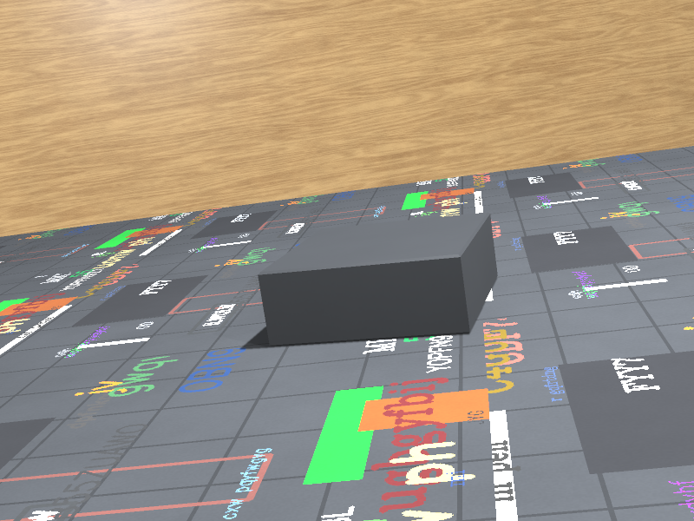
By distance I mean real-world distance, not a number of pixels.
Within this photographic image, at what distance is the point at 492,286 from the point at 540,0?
2.459m

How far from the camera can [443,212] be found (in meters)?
0.553

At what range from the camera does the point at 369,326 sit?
328mm

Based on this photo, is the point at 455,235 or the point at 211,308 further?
the point at 211,308

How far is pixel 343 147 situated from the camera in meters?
2.626

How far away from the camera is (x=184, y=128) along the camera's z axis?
252.3 cm

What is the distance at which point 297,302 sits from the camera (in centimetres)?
33.2

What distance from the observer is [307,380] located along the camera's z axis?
0.298m

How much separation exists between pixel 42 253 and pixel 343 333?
13.49 inches

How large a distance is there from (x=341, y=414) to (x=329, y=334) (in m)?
0.068

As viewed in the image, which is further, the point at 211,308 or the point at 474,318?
the point at 211,308

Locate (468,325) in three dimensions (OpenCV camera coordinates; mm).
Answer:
(38, 20, 319)

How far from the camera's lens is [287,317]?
334 millimetres

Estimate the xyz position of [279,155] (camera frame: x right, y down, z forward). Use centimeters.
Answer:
(-17.0, -26.4, 259.0)

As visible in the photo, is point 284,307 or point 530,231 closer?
point 284,307

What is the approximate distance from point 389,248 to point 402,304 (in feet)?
0.081

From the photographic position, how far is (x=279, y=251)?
0.510 m
